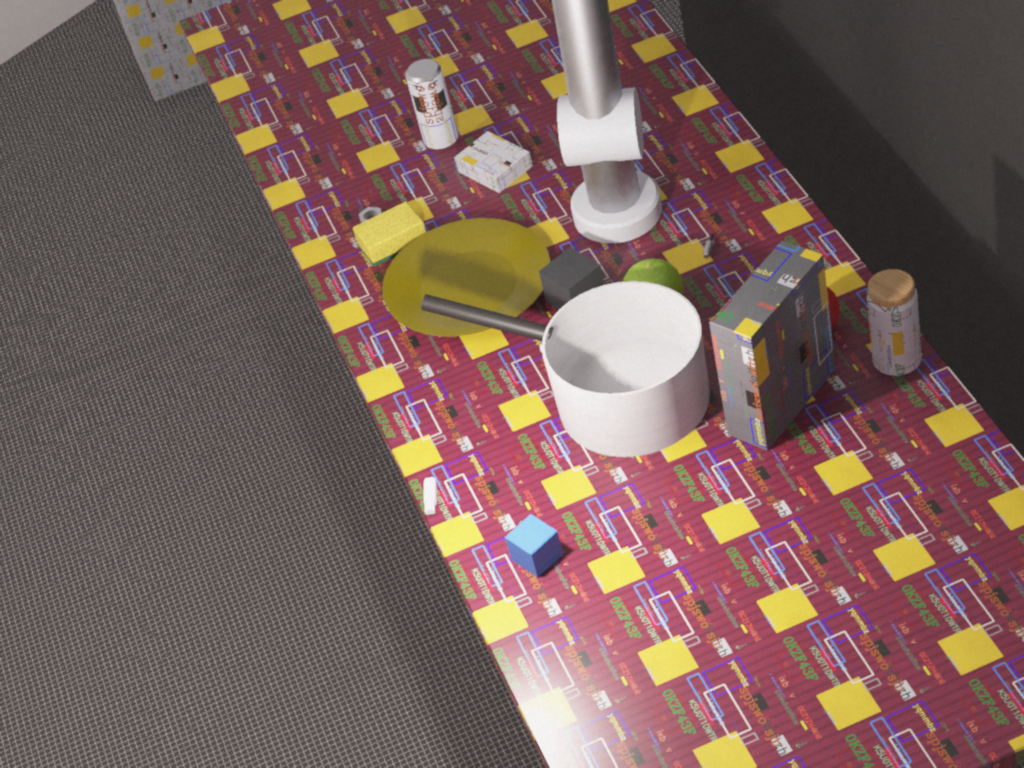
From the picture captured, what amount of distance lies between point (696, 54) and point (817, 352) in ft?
4.592

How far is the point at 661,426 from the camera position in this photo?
102.63 inches

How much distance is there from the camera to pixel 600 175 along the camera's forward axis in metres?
2.863

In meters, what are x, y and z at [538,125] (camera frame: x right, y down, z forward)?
(0.039, -0.384, 3.132)

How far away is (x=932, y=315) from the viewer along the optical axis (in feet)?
10.614

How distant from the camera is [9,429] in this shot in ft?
12.992

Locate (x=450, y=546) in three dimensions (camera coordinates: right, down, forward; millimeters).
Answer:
(-76, 200, 2589)

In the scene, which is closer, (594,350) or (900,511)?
(900,511)

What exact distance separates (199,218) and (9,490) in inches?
29.52

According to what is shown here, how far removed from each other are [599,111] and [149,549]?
4.363 ft

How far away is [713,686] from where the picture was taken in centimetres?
237.3

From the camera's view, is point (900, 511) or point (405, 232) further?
point (405, 232)

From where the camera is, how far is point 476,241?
296.2 centimetres

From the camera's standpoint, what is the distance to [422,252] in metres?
2.960

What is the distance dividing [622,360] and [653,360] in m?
0.041

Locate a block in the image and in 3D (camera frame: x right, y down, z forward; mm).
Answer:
[534,545], at (27, 192, 2506)

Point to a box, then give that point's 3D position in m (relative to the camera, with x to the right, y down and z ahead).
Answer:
(493, 161), at (-0.027, -0.322, 3.047)

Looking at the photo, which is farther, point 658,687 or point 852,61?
point 852,61

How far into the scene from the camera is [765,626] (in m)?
2.417
